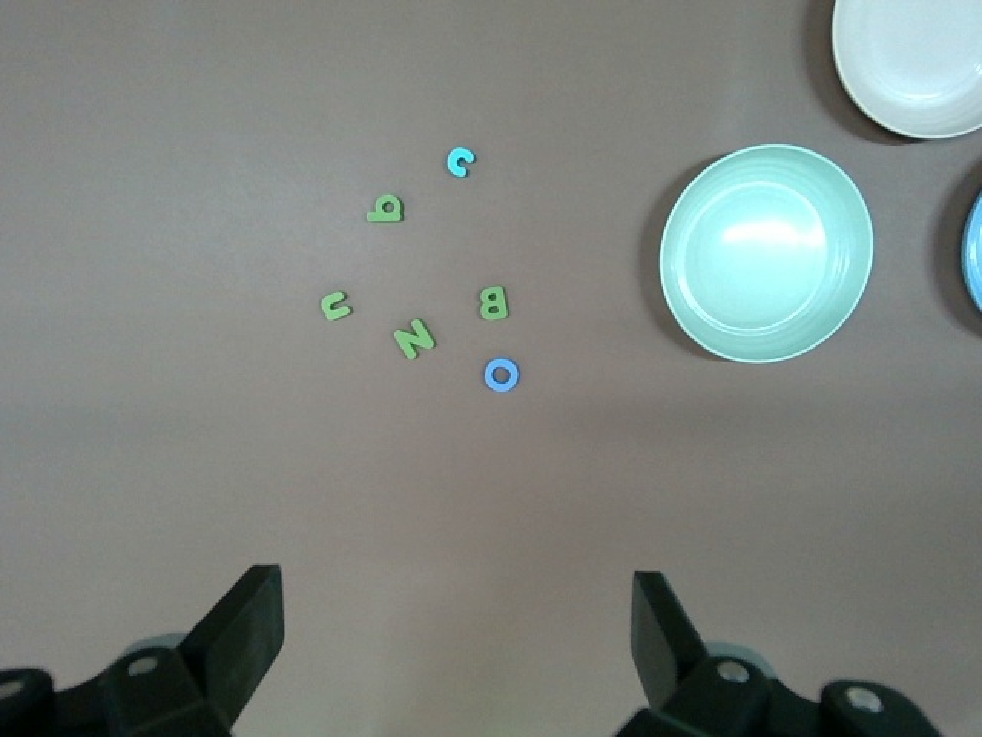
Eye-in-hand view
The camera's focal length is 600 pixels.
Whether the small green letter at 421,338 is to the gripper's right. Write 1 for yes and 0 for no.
0
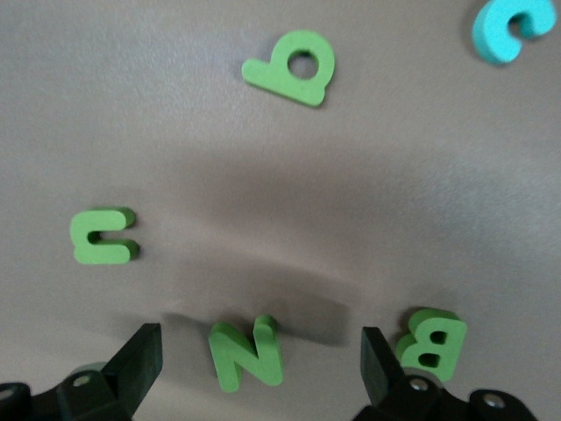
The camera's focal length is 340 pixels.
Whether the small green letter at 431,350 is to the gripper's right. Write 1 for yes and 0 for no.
1
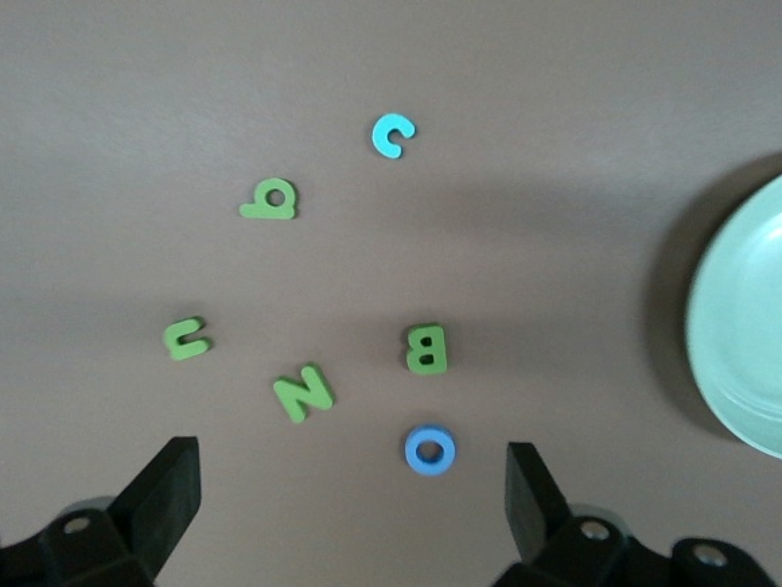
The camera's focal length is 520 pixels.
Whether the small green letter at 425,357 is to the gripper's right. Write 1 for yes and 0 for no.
1
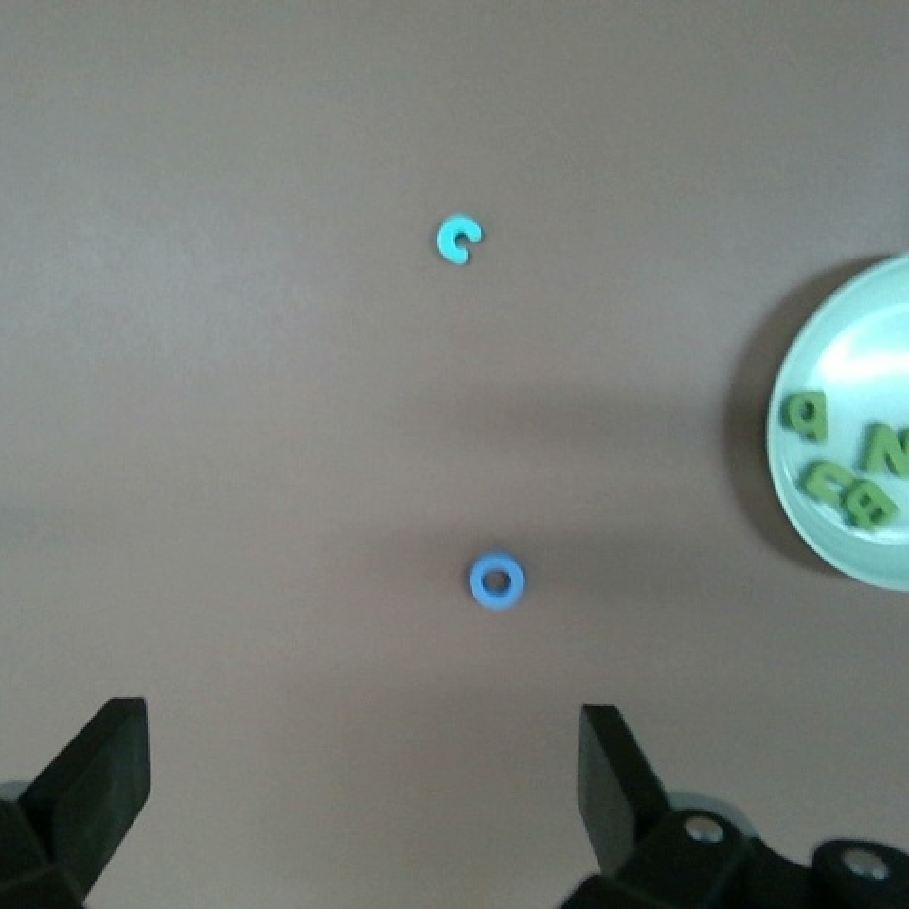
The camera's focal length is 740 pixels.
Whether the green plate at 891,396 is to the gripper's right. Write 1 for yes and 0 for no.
1
